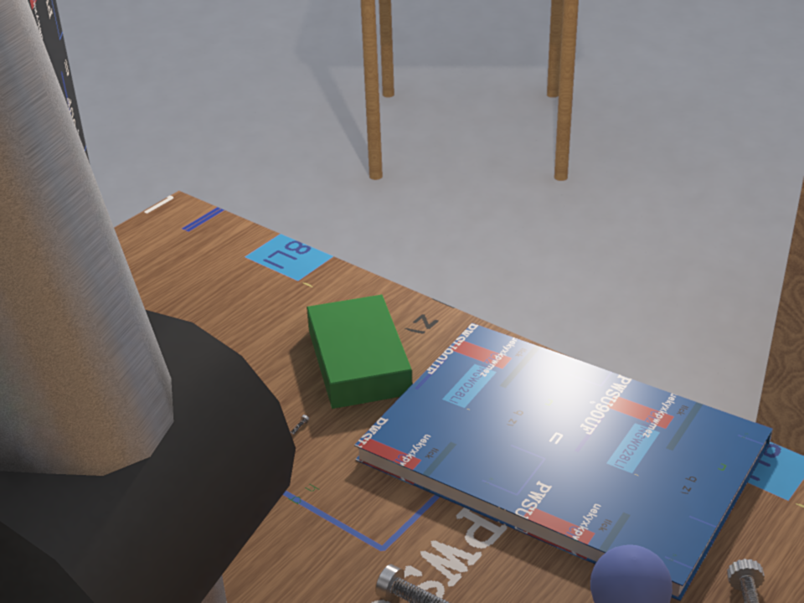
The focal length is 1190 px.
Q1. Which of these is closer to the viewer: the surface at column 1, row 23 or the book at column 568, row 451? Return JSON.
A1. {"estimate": "surface at column 1, row 23"}

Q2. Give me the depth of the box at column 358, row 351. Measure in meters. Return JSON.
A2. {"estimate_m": 0.799}

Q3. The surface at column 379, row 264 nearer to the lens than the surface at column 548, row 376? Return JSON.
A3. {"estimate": false}

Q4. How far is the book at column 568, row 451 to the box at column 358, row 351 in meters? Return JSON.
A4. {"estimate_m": 0.160}

